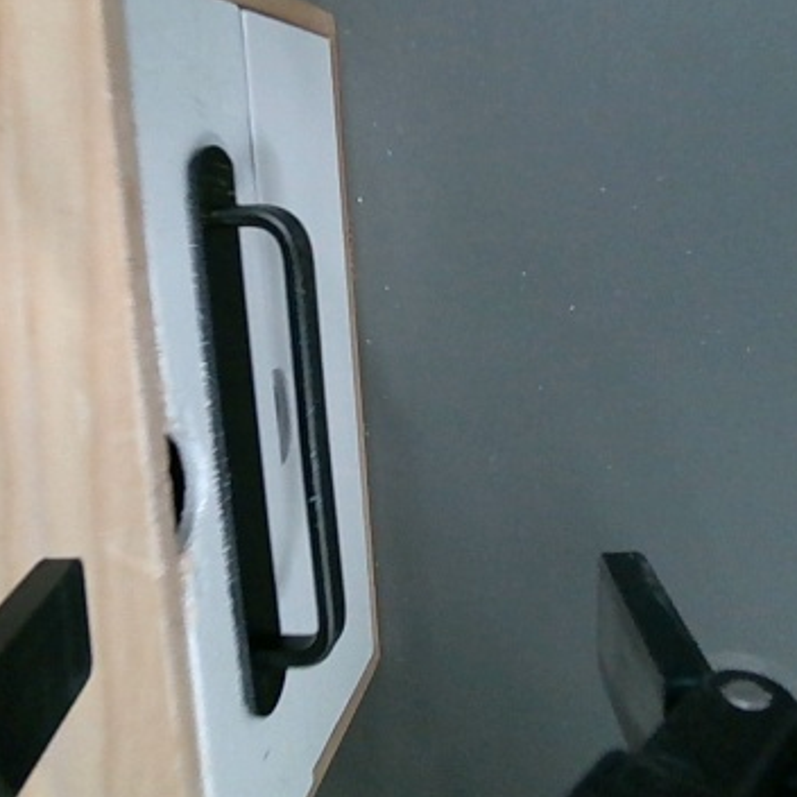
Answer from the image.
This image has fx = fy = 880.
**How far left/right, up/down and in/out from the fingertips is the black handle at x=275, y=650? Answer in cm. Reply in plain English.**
Shift 3.6 cm left, 8.7 cm down and 15.0 cm forward.

